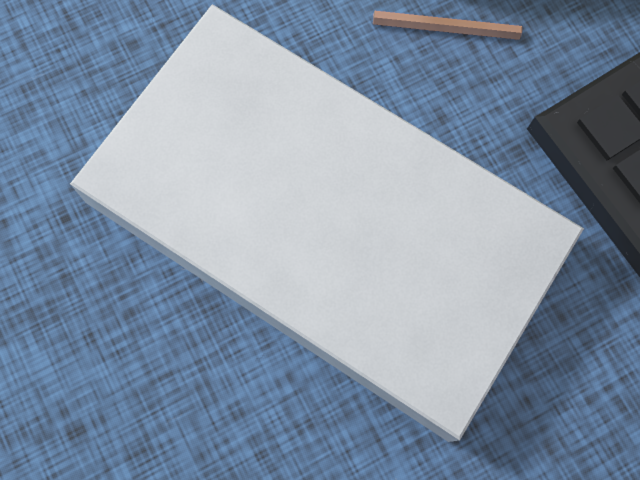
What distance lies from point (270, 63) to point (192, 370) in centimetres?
10.2

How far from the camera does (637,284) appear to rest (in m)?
0.262

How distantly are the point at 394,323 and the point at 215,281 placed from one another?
56 millimetres

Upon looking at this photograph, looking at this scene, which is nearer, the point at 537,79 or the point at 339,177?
the point at 339,177

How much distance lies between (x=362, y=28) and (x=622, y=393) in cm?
15.2

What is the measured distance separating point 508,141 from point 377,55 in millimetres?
55

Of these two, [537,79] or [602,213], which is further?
[537,79]

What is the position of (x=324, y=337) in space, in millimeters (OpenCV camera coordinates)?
(1, 29, 234)

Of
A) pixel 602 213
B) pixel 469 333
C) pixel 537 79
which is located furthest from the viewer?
pixel 537 79

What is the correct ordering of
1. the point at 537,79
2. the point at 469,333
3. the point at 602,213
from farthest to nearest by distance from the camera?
the point at 537,79
the point at 602,213
the point at 469,333

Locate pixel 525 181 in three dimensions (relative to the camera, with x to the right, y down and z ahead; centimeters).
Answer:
(7.0, -2.0, 27.0)

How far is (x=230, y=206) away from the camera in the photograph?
24.4 cm

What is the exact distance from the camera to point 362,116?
0.832 ft

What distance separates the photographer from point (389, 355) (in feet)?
0.765

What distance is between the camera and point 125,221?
24.5cm

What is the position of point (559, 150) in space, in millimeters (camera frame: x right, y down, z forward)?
(79, -29, 261)

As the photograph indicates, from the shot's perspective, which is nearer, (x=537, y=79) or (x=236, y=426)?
(x=236, y=426)

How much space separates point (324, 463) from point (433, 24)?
15.4 cm

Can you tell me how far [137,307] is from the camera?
25.6cm

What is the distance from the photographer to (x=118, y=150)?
24.9 cm

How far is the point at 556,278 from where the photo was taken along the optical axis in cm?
26.1

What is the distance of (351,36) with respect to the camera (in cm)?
28.4

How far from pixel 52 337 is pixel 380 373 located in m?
0.105
